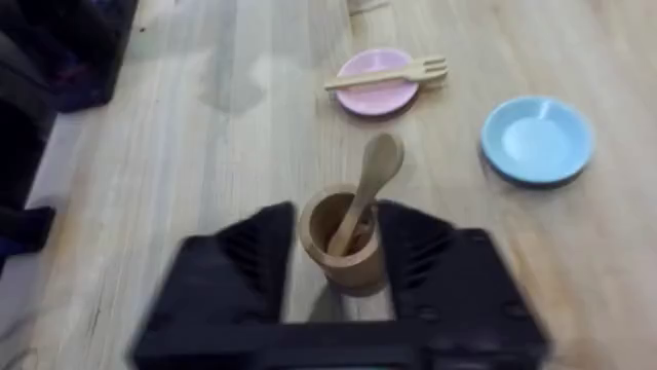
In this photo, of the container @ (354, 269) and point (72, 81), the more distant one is point (72, 81).
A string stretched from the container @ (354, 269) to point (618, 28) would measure 13 inches.
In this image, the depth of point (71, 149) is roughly 16 inches.
